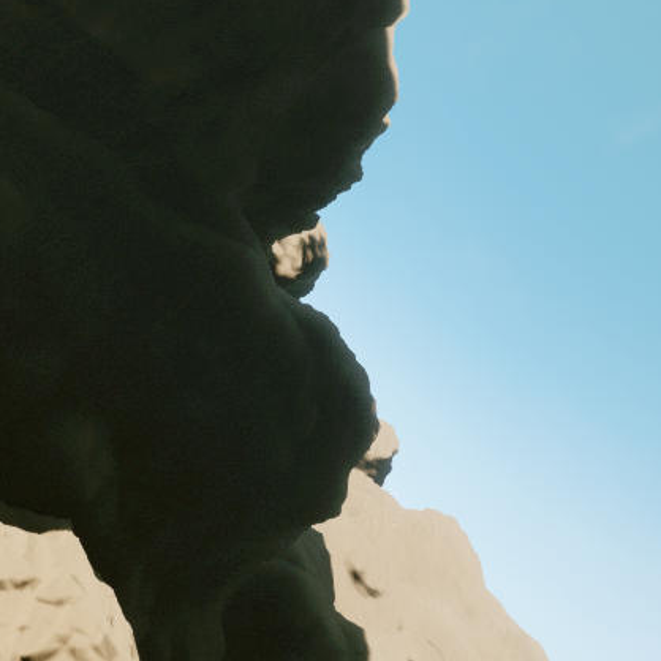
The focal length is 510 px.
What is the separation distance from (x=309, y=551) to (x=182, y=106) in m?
39.3

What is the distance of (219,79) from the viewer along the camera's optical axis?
26.8 m

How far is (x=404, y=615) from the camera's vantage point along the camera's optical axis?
70784 mm

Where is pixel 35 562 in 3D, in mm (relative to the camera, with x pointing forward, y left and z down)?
(13375, 8437, 6607)

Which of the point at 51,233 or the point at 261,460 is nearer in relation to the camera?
the point at 51,233

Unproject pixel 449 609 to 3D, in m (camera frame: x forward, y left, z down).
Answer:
(75.32, -16.48, 40.12)

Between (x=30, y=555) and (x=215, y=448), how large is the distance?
39.8 feet

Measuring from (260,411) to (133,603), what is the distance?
11076mm

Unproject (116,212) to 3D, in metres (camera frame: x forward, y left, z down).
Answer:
(25.10, 11.25, -6.13)

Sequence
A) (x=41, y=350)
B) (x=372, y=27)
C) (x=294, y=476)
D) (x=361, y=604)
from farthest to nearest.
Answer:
(x=361, y=604) → (x=372, y=27) → (x=294, y=476) → (x=41, y=350)

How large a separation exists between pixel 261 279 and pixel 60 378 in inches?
565

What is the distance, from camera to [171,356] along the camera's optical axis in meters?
27.9

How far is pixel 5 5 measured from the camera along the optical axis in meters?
20.8

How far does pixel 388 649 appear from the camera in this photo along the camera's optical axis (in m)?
67.5

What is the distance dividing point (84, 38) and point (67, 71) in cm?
253

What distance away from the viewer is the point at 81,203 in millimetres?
23018

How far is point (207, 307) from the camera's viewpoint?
28256 millimetres

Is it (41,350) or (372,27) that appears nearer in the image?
(41,350)

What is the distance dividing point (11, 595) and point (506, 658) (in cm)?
7639

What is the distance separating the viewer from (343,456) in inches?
1261

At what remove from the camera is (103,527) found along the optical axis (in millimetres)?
20695

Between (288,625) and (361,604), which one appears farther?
(361,604)

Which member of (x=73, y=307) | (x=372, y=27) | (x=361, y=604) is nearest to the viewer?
(x=73, y=307)
